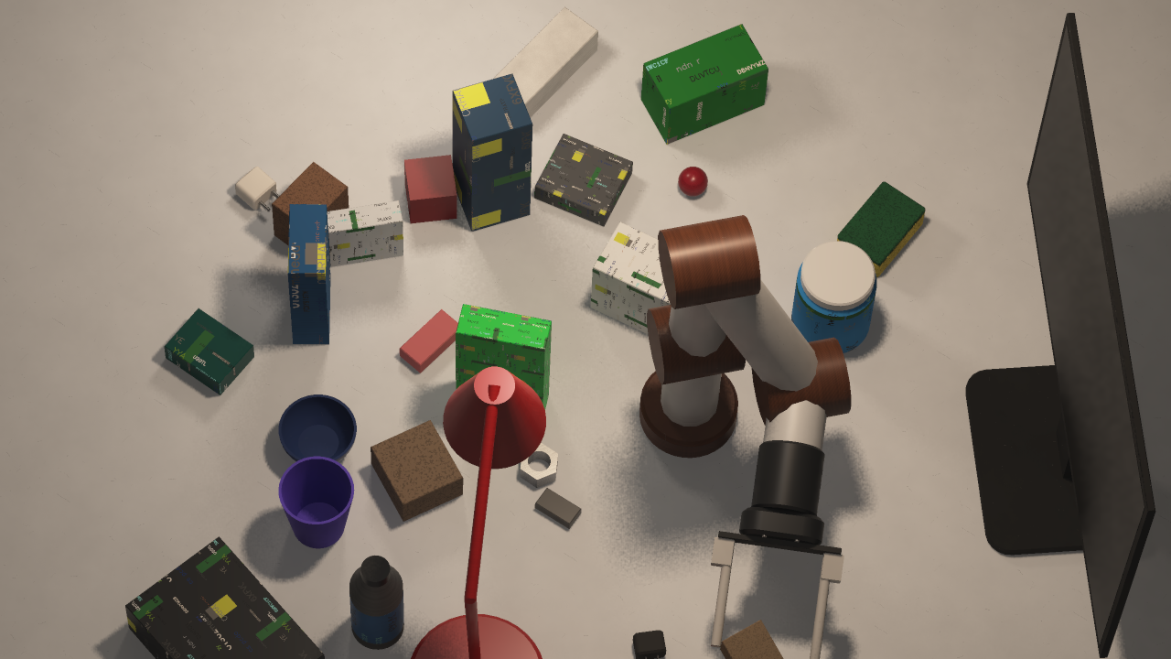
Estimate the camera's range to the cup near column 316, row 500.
15.0 ft.
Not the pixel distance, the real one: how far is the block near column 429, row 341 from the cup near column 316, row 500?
0.7 ft.
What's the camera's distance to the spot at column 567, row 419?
15.2 ft.
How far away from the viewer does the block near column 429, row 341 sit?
15.2 ft.
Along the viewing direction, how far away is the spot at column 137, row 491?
15.0 ft.
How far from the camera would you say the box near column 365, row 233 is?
15.3 ft.
